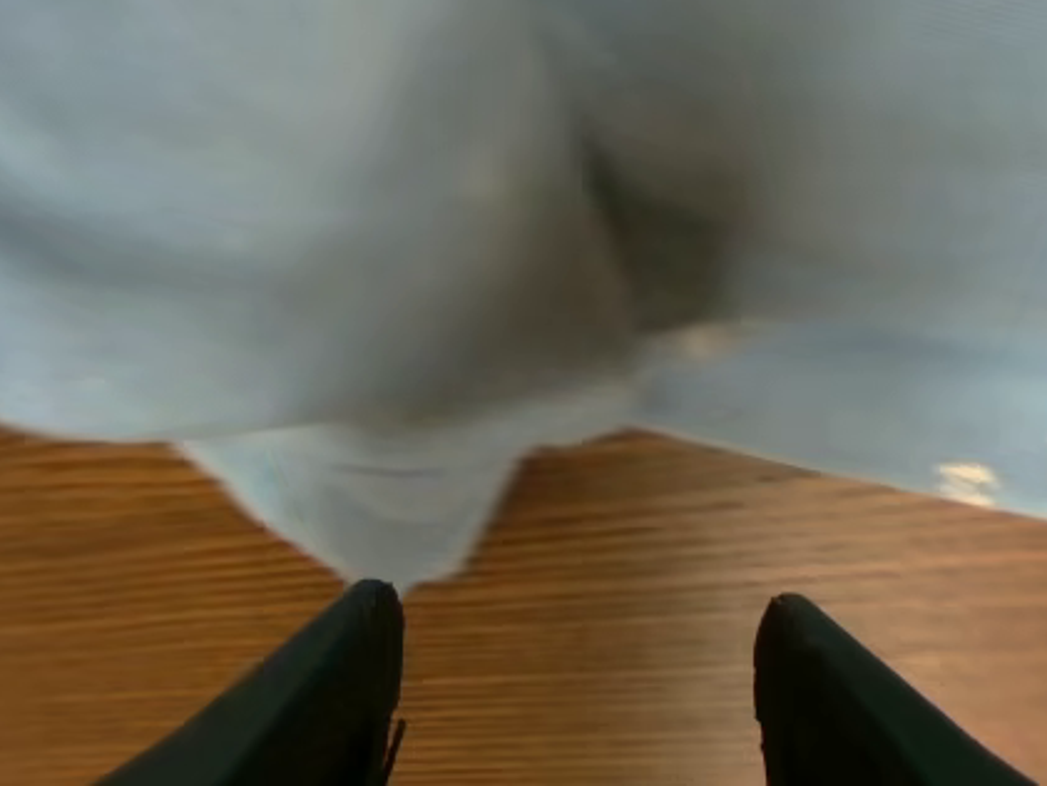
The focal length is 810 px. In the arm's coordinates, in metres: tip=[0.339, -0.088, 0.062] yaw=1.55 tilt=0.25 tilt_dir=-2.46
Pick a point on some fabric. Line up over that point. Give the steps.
Fabric: at (861, 185)
Going straight down, the gripper lands at: (637, 419)
Error right in the picture ~ 0.038 m
Error up in the picture ~ 0.047 m
Picture right, in the arm's axes = (cos(yaw), sin(yaw)) = (cos(1.55), sin(1.55)) = (0.021, 1.000)
Picture up, in the arm's axes = (-sin(yaw), cos(yaw)) = (-1.000, 0.021)
Move = error right * picture right + error up * picture up = 0.038 * (0.021, 1.000) + 0.047 * (-1.000, 0.021) = (-0.046, 0.039) m
Target = tip + move = (0.339, -0.088) + (-0.046, 0.039) = (0.293, -0.049) m
Length of the move = sqrt((-0.046)**2 + 0.039**2) = 0.060 m
Lined up to begin with (within 0.02 m)? 0.060 >= 0.02, so no
